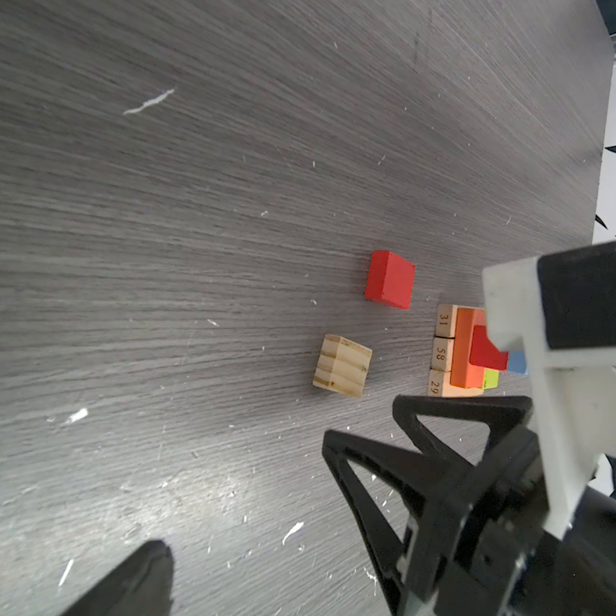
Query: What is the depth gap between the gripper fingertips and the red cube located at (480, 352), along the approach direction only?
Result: about 20.7 centimeters
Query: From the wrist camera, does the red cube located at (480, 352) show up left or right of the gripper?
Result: right
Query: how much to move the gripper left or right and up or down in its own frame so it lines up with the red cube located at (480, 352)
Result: 9.8 centimeters to the right, then 5.9 centimeters down
